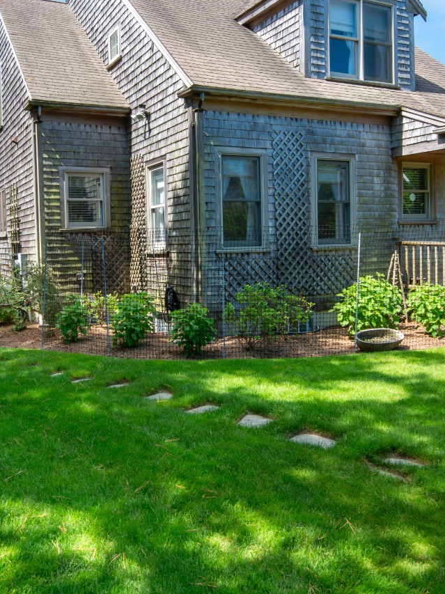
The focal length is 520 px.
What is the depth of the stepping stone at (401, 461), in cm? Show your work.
Edge pixels: (382, 458), (426, 465)
Physical span ≈ 31.7 cm
Span in the image = √((426 − 382)² + (465 − 458)²) = 45 px
Depth = focal length × physical span / span in the image = 520 × 31.7 / 45 = 366.3 cm
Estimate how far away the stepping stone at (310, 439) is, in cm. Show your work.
Edge pixels: (292, 436), (334, 445)
Physical span ≈ 34.1 cm
Span in the image = √((334 − 292)² + (445 − 436)²) = 43 px
Depth = focal length × physical span / span in the image = 520 × 34.1 / 43 = 412.4 cm
